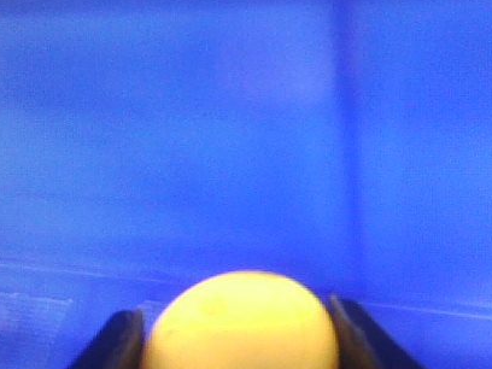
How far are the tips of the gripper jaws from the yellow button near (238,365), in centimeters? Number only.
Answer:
2.5
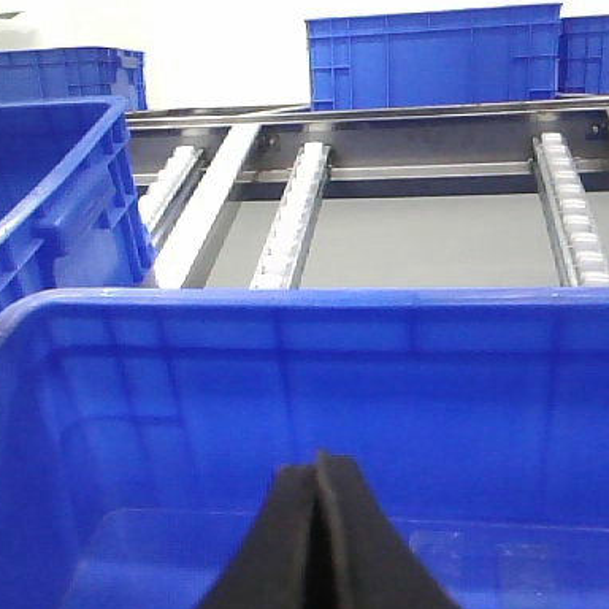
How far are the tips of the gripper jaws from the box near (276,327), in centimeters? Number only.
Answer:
27.4
